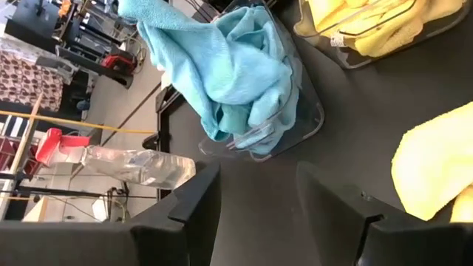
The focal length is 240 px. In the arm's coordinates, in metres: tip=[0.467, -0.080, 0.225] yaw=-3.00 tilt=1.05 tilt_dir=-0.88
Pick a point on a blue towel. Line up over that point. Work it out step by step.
Blue towel: pixel (224, 60)
Where the gripper would land: (388, 224)
Gap right in the image ≈ -0.092 m
Gap up in the image ≈ 0.180 m
Image right, in the arm's axes = (cos(yaw), sin(yaw)) = (cos(-3.00), sin(-3.00)) = (-0.990, -0.141)
Image up, in the arm's axes = (-sin(yaw), cos(yaw)) = (0.141, -0.990)
Move = gap right · image right + gap up · image up = -0.092 · (-0.990, -0.141) + 0.180 · (0.141, -0.990) = (0.116, -0.165) m
Target = tip + move = (0.467, -0.080) + (0.116, -0.165) = (0.583, -0.245) m
Distance to move = √(0.116² + (-0.165)²) = 0.202 m
Already lined up (within 0.02 m)? 0.202 ≥ 0.02, so no
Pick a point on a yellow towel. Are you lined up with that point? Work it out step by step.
Yellow towel: pixel (432, 161)
Where the gripper would land: (388, 224)
Gap right in the image ≈ 0.057 m
Gap up in the image ≈ 0.051 m
Image right, in the arm's axes = (cos(yaw), sin(yaw)) = (cos(-3.00), sin(-3.00)) = (-0.990, -0.141)
Image up, in the arm's axes = (-sin(yaw), cos(yaw)) = (0.141, -0.990)
Move = gap right · image right + gap up · image up = 0.057 · (-0.990, -0.141) + 0.051 · (0.141, -0.990) = (-0.049, -0.059) m
Target = tip + move = (0.467, -0.080) + (-0.049, -0.059) = (0.418, -0.139) m
Distance to move = √((-0.049)² + (-0.059)²) = 0.077 m
Lined up (within 0.02 m)? 0.077 ≥ 0.02, so no
